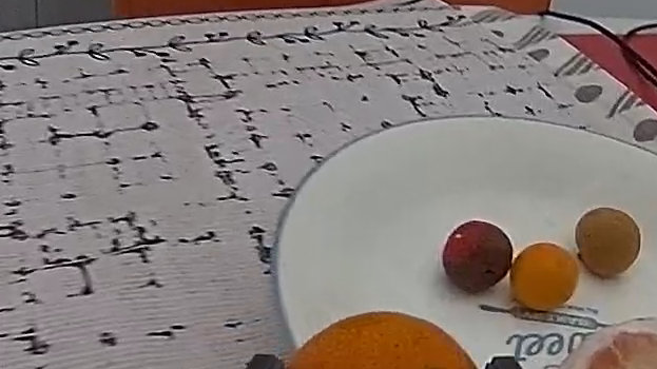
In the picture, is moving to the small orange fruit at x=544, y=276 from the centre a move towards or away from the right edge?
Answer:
Towards
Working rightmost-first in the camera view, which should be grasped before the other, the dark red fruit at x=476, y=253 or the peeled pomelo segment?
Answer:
The peeled pomelo segment
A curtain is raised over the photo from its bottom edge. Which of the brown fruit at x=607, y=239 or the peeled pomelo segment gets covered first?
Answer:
The peeled pomelo segment
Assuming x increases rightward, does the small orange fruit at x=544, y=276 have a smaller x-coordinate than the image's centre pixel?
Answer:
No
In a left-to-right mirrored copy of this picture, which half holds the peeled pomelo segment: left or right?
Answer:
Left
